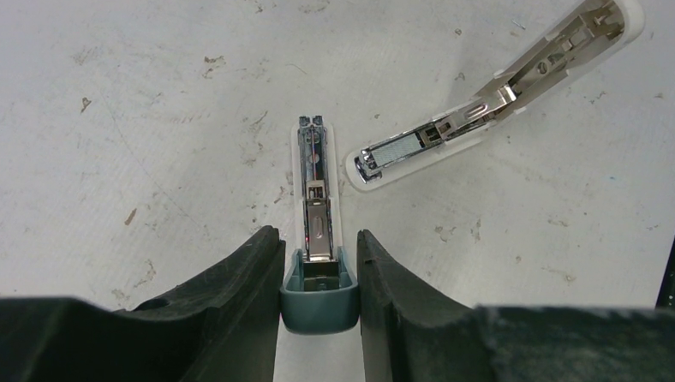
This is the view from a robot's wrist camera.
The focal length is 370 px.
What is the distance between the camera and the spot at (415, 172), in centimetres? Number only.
26.2
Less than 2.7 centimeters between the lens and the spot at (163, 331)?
Nope.
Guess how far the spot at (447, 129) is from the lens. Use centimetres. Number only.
23.8
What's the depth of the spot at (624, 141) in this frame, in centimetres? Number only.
27.2
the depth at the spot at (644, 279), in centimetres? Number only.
25.2
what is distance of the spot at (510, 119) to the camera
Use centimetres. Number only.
26.7
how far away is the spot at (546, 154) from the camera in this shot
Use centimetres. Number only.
26.8
